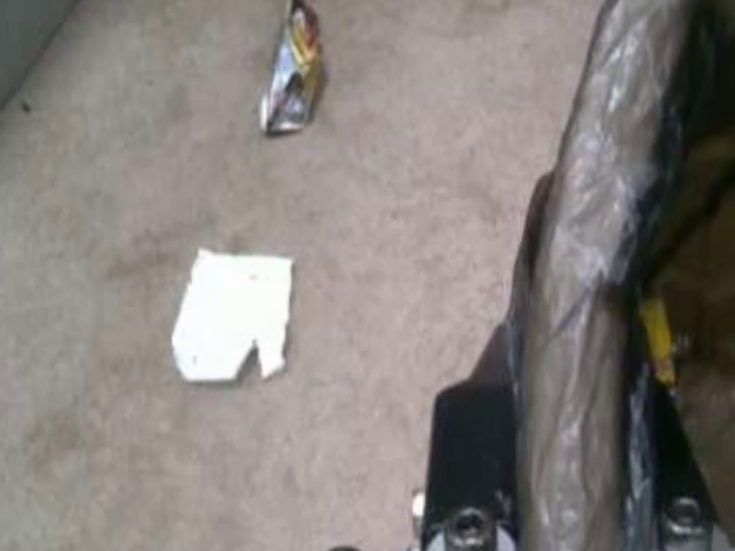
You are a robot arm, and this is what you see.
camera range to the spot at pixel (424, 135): 852 millimeters
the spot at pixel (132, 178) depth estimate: 797 millimeters
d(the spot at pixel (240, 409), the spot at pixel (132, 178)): 281 millimeters
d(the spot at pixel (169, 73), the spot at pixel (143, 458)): 448 millimeters
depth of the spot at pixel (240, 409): 619 millimeters
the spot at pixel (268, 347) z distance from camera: 657 millimeters
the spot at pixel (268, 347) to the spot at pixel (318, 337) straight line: 47 millimeters
